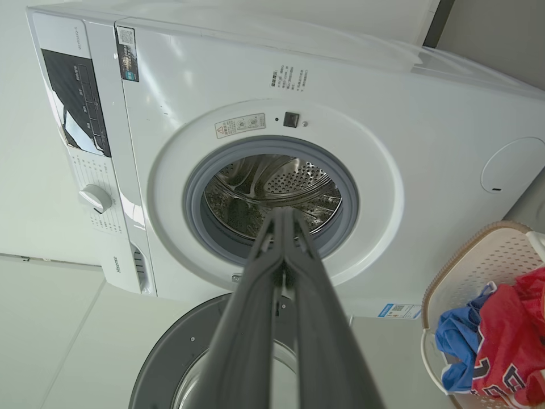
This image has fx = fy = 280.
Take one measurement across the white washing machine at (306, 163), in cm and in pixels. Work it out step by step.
Real size ~ 82.1 cm
Edge pixels: (62, 142), (528, 184)
Apparent size = sqrt((528 - 62)**2 + (184 - 142)**2) = 468 px
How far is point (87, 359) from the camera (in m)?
1.14
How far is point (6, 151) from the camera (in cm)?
110.4
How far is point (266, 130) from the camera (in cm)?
44.4
